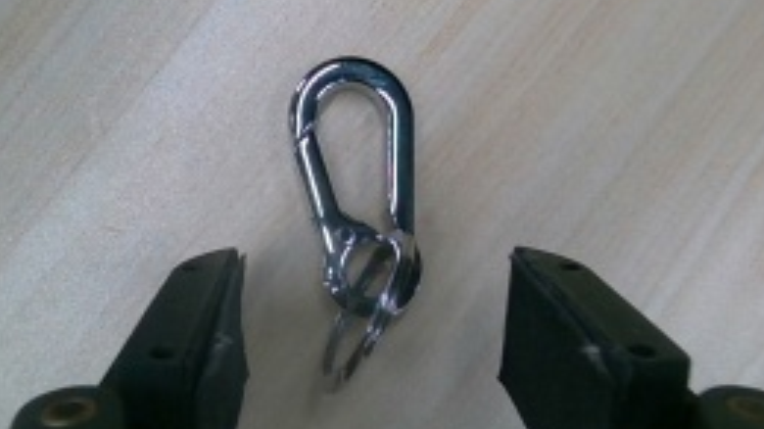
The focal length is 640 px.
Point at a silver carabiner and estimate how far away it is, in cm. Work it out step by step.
Pixel: (371, 295)
Edge pixels: (344, 58), (379, 335)
Apparent size = sqrt((379 - 344)^2 + (335 - 58)^2) = 279 px
Real size: about 5.3 cm
Depth = focal length * real size / apparent size = 640 * 5.3 / 279 = 12.2 cm
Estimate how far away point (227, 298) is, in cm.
8.8
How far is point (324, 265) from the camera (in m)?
0.122
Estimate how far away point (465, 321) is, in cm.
12.6
